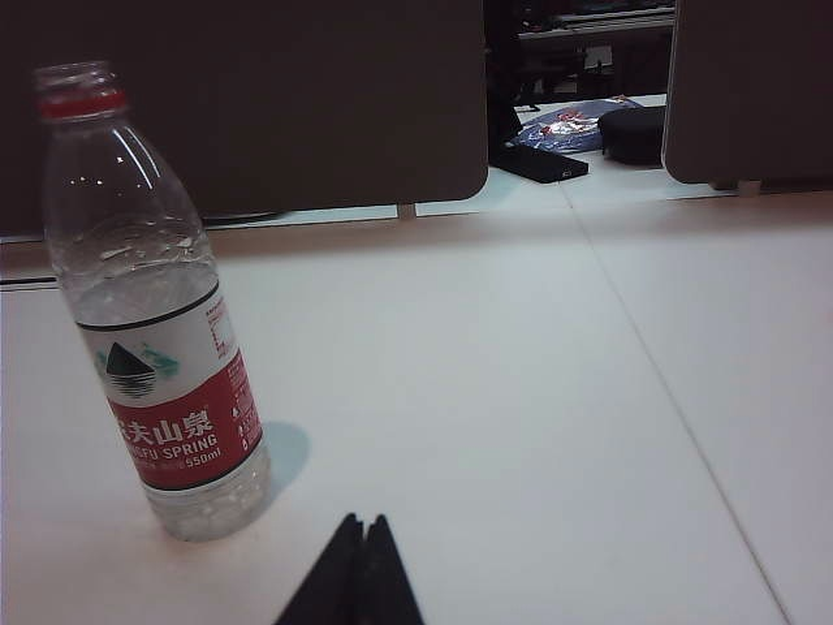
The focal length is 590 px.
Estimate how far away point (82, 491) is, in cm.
34.6
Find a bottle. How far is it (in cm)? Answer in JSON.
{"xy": [150, 305], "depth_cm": 24.3}
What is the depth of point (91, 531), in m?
0.317
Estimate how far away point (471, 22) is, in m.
0.595
